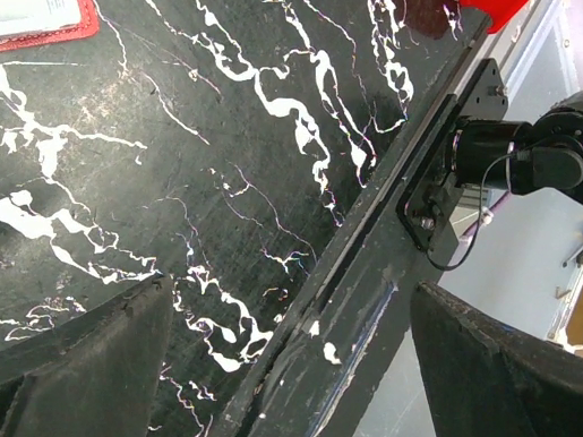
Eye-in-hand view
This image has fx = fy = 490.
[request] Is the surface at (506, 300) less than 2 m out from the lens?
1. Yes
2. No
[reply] 1
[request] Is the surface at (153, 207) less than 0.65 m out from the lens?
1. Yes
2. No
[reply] 1
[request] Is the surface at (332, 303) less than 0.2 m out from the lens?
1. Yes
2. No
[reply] 2
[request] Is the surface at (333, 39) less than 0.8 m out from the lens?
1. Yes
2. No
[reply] 1
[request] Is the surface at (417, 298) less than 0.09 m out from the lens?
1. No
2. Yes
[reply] 1
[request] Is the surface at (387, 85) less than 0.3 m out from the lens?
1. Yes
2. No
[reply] 2
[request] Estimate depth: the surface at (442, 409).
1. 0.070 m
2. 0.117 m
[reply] 2
